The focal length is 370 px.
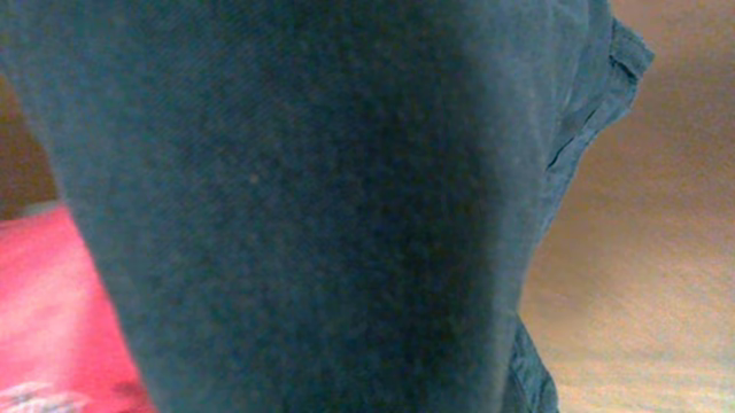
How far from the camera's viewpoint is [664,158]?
29.4 cm

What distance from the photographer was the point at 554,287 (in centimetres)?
29.2

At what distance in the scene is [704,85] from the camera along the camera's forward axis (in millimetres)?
298

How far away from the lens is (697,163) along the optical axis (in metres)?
0.289

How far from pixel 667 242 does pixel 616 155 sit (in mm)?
77

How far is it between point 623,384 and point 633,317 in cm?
5.0

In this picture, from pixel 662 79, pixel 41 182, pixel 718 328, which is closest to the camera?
pixel 718 328

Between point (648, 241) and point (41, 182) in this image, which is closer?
point (648, 241)

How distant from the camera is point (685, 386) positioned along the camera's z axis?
0.266 metres

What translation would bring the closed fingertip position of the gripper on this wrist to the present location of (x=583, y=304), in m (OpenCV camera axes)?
(0.167, 0.041, 0.191)

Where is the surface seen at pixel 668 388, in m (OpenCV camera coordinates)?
(0.217, 0.131, 0.268)

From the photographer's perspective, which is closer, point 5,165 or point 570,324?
point 570,324

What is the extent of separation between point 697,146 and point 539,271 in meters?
0.159

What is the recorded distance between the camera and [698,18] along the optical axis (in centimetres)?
30.7

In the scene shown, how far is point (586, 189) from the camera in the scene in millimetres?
300

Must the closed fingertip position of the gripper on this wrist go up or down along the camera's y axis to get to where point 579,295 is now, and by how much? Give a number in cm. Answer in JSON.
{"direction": "down", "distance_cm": 3.5}

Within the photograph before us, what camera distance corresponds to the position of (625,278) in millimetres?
284

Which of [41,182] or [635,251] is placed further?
[41,182]

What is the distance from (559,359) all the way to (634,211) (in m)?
0.130

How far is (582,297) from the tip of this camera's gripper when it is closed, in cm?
25.7

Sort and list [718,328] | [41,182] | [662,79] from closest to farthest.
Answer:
[718,328], [662,79], [41,182]

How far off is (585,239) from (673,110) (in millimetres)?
128

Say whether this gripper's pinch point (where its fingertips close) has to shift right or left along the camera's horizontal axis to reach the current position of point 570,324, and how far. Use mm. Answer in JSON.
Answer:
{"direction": "right", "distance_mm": 156}

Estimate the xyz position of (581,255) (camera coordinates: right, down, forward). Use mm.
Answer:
(168, 38, 292)

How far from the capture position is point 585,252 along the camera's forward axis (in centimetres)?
29.2

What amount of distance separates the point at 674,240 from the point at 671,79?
0.132 metres

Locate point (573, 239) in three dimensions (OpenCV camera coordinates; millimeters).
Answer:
(163, 25, 296)
